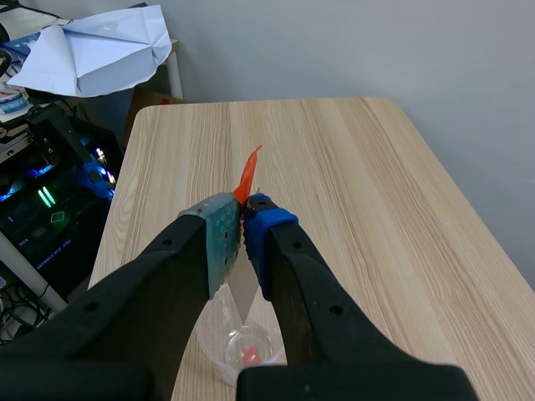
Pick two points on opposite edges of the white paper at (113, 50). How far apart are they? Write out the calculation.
True size ≈ 34.9 cm
Endpoints: (14, 76), (168, 37)
Size in pixels = sqrt((168 - 14)^2 + (76 - 37)^2) = 159 px
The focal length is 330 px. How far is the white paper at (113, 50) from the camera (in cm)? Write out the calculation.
Distance = focal length * true size / size in pixels = 330 * 34.9 / 159 = 72.4 cm
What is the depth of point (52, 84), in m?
0.692
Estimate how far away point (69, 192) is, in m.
1.125
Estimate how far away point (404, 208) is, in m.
0.540
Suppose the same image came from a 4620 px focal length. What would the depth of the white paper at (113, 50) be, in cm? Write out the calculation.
Distance = focal length * true size / size in pixels = 4620 * 34.9 / 159 = 1014.1 cm
